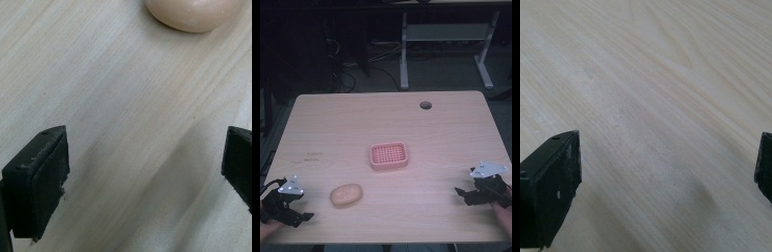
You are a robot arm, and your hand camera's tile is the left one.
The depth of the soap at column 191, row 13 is 11 centimeters.
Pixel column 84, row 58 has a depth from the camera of 13 centimeters.
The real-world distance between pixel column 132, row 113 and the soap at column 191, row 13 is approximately 6 centimeters.
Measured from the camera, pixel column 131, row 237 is 12 centimeters away.
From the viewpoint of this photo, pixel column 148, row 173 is 12 centimeters away.
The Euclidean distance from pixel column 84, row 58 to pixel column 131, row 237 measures 10 centimeters.
